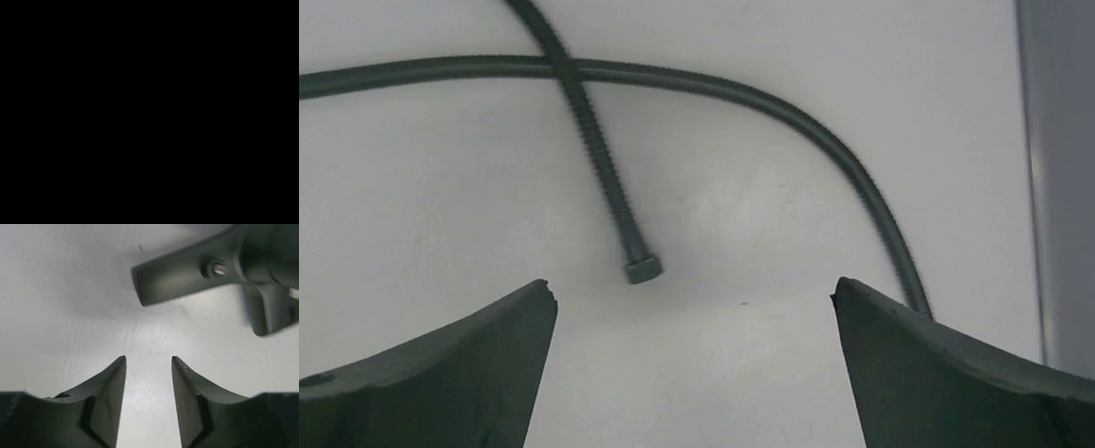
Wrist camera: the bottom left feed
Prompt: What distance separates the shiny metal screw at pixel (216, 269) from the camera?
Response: 12.4 cm

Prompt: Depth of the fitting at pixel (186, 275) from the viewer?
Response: 13.1 cm

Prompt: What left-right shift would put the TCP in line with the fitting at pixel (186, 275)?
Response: 2.8 cm right

